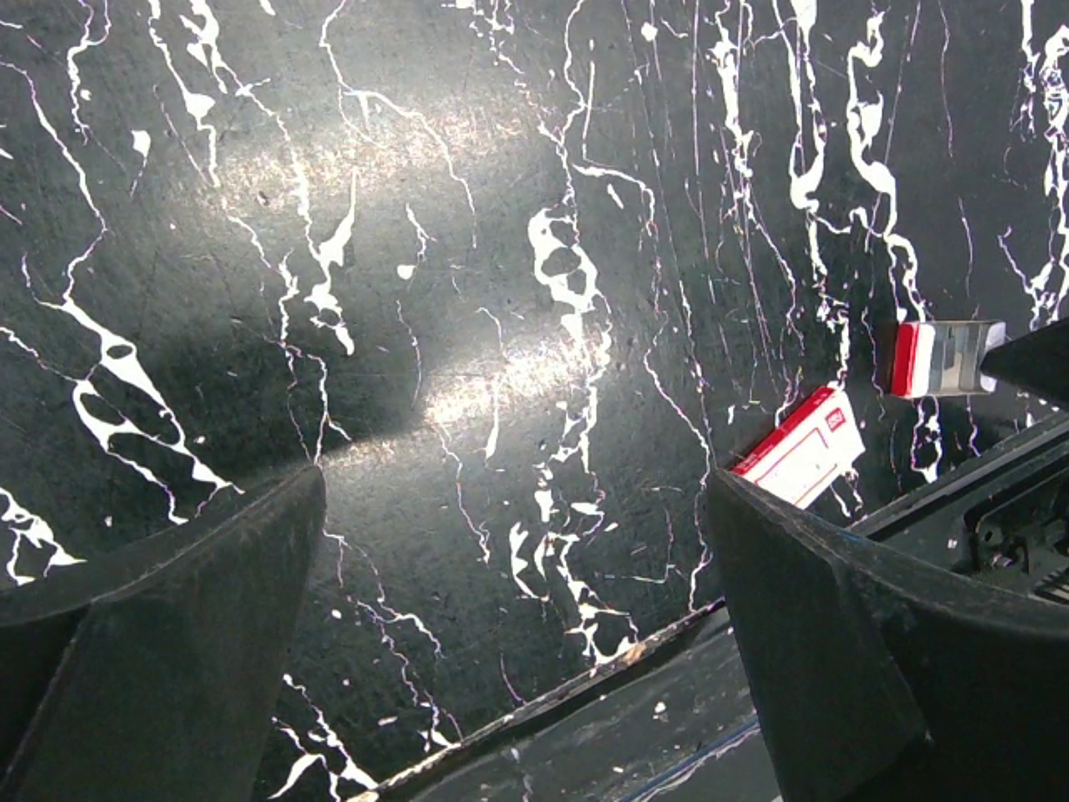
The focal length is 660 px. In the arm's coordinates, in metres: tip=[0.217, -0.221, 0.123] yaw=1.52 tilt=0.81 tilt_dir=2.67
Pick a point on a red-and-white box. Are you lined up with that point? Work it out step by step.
Red-and-white box: pixel (795, 463)
Spot straight below the gripper: (404, 413)
Error right in the image ≈ 0.184 m
Error up in the image ≈ -0.034 m
Image right, in the arm's axes = (cos(yaw), sin(yaw)) = (cos(1.52), sin(1.52)) = (0.051, 0.999)
Image up, in the arm's axes = (-sin(yaw), cos(yaw)) = (-0.999, 0.051)
Move = error right × image right + error up × image up = 0.184 × (0.051, 0.999) + (-0.034) × (-0.999, 0.051) = (0.043, 0.182) m
Target = tip + move = (0.217, -0.221) + (0.043, 0.182) = (0.260, -0.039) m
Distance to move = √(0.043² + 0.182²) = 0.187 m
Lined up (within 0.02 m)? 0.187 ≥ 0.02, so no
